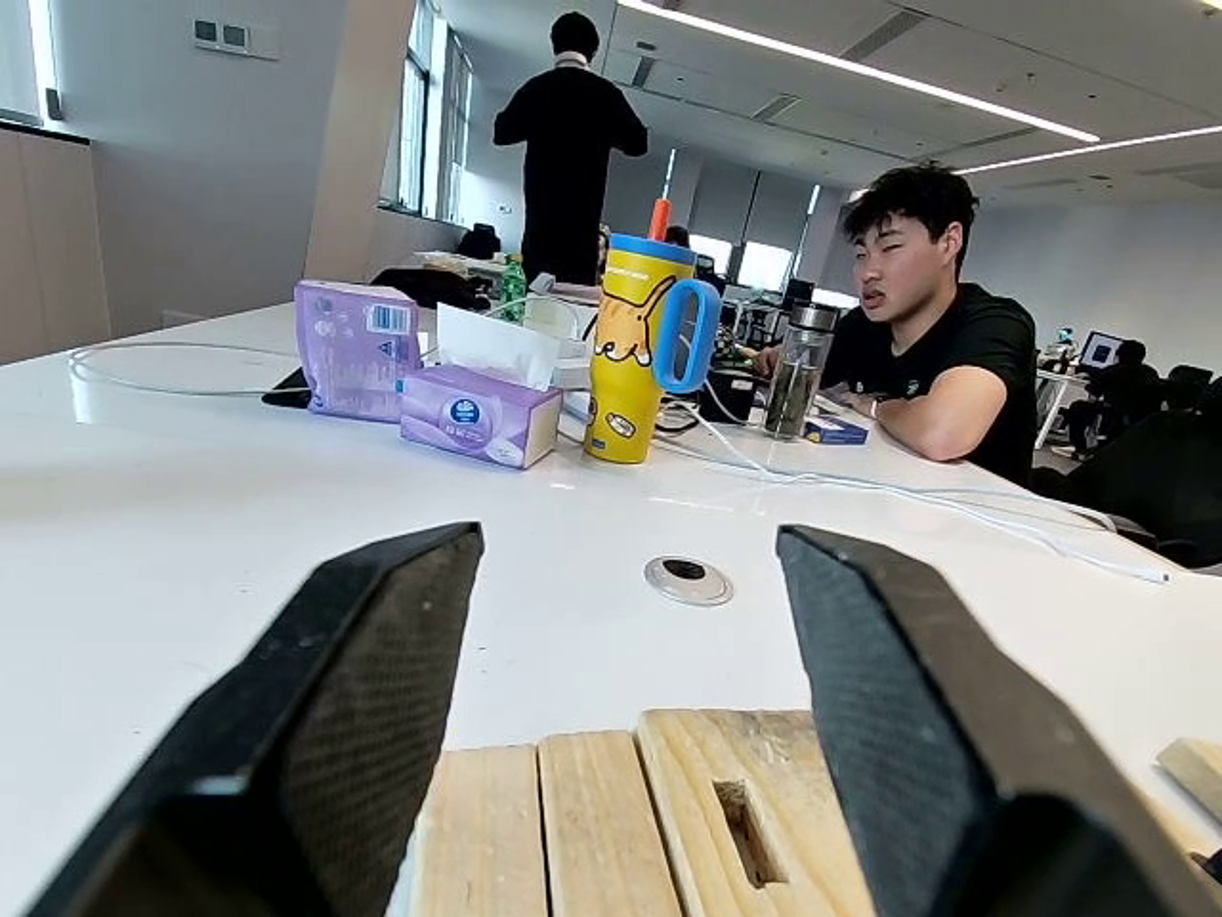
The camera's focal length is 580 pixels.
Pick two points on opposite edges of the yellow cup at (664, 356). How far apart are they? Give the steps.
True span ≈ 10.9 cm
Edge pixels: (597, 345), (708, 363)
Apparent span = sqrt((708 - 597)^2 + (363 - 345)^2) = 112 px
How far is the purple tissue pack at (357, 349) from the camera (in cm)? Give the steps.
True span ≈ 11.6 cm
Edge pixels: (357, 285), (357, 417)
Apparent span = 417 - 285 = 132 px
Distance from the camera = focal length * true span / apparent span = 580 * 11.6 / 132 = 51.0 cm
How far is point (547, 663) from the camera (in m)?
0.269
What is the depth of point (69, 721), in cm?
19.2
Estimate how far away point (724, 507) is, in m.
0.513
